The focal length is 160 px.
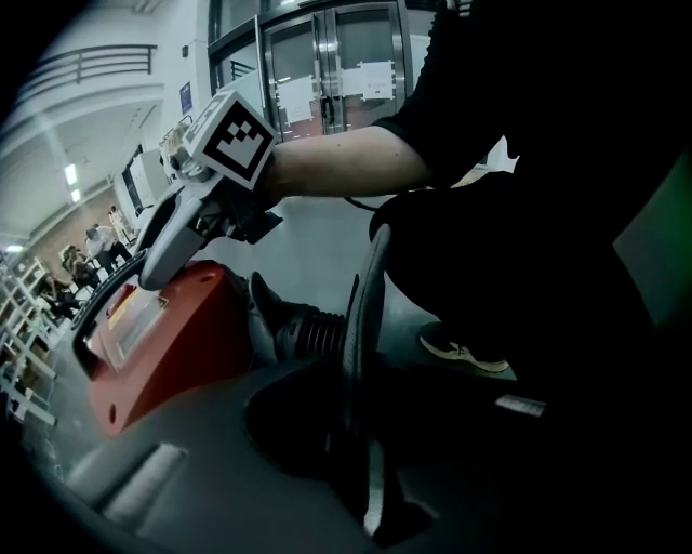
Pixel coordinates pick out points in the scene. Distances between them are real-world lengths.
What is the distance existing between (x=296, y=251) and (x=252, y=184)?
0.914 metres

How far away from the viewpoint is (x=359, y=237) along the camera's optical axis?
109.7 cm

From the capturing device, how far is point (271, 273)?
2.793 ft

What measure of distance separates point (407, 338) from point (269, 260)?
86.1 centimetres

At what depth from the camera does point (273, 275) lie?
83.7 cm

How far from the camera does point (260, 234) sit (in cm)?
19.8

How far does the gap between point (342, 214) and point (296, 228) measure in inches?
17.51

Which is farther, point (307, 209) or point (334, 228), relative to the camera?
point (307, 209)

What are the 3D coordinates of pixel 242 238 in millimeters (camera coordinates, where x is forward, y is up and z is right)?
(187, 45, -132)

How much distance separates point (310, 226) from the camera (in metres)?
1.293

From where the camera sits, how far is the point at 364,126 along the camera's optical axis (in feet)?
4.814

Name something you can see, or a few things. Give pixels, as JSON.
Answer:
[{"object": "ribbed hose", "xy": [315, 335]}]

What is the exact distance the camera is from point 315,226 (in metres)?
1.287

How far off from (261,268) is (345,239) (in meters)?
0.565

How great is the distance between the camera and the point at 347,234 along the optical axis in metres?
1.147

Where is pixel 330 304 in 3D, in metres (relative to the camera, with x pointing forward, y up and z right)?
(0.669, -0.128, -0.064)
